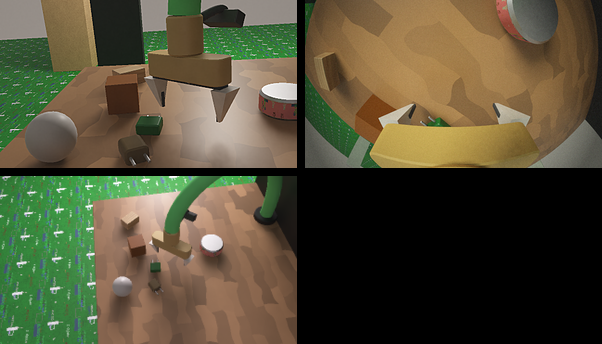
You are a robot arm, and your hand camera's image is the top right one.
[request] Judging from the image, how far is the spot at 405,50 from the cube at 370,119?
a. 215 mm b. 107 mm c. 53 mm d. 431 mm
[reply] b.
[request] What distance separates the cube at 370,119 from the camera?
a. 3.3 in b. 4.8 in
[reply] b.
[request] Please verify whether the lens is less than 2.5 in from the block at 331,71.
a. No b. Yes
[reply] a.
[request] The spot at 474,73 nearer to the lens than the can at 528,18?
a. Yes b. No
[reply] b.
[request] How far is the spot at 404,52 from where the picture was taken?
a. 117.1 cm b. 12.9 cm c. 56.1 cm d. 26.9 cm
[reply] b.
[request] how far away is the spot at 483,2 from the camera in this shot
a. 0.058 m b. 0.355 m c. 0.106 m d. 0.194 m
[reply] c.
